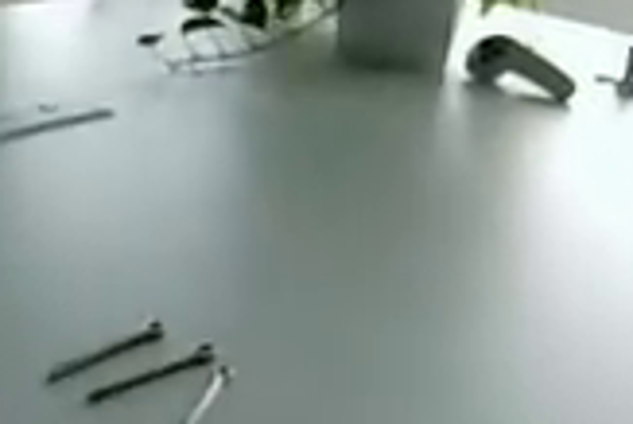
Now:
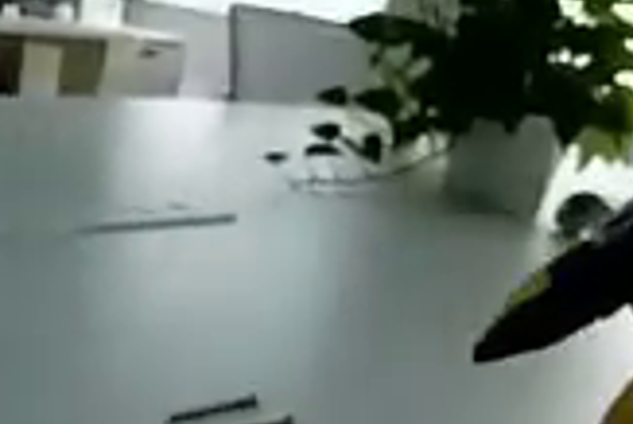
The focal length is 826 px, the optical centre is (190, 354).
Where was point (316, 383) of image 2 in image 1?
[228, 294]
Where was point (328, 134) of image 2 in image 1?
[204, 6]
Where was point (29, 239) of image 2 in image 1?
out of view
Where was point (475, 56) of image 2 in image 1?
out of view
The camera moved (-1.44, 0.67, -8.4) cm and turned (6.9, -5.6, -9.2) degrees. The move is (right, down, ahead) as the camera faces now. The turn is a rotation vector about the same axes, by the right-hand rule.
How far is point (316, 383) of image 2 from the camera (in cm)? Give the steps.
In image 1: (228, 294)
Lens distortion: small
With the camera's turn undone = (228, 294) rotated by (-6.9, 5.6, 9.2) degrees = (310, 407)
Parallax in y = 407 - 383 = 24 px
Pixels from centre = 407 - 354 = 53 px
Depth = (focal length * move down - pixels from centre * move ahead) / parallax = (826 * 0.67 - 53 * (-8.4)) / 24 = (553.42 - (-445.2)) / 24 = 998.62 / 24 = 41.6 cm
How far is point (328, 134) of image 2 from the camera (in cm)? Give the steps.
In image 1: (204, 6)
Lens distortion: too large to triangulate
Estimated depth ≈ 84.7 cm
